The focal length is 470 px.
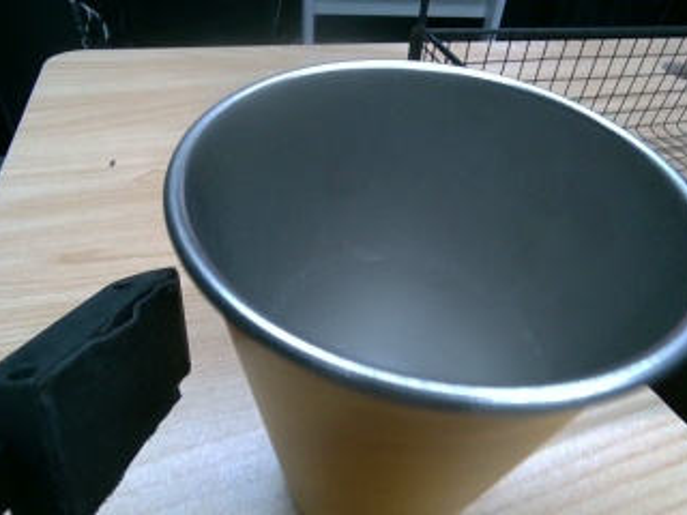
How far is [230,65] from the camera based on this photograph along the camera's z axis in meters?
0.36

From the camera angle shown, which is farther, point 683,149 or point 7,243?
point 683,149

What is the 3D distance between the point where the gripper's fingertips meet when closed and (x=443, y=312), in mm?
20

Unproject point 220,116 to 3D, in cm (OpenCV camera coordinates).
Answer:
(-2.2, -2.5, 8.4)

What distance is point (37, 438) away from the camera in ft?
0.19

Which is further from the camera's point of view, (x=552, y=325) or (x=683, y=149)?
(x=683, y=149)

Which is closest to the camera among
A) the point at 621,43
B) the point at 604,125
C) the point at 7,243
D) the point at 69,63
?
the point at 604,125

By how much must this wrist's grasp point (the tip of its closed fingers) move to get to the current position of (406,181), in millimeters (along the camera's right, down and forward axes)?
(1, -27, 6)

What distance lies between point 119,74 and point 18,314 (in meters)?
0.22

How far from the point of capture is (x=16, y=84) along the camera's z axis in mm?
1091

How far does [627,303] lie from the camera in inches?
3.19

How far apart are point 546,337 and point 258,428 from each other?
10.2cm

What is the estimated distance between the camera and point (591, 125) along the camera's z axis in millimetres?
94

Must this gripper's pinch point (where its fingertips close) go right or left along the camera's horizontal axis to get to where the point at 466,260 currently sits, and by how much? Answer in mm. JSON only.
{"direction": "right", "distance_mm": 18}

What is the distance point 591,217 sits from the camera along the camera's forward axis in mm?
96

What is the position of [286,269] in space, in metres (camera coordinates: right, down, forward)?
(-0.014, 0.003, 0.114)

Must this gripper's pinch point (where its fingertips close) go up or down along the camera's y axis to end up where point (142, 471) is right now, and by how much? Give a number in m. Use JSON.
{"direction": "down", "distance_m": 0.059}

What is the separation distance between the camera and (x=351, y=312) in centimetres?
12.7

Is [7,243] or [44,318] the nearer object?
[44,318]

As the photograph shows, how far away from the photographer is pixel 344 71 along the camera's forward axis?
10.2 centimetres

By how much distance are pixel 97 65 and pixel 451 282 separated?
0.34m

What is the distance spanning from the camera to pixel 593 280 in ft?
0.30

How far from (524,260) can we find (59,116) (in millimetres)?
299

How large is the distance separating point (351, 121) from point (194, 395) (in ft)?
0.37

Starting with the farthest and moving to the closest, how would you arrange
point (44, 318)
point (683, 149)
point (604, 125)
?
1. point (683, 149)
2. point (44, 318)
3. point (604, 125)

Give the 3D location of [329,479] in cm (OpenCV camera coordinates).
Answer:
(-0.2, 3.8, 8.1)

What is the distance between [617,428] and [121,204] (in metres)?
0.24
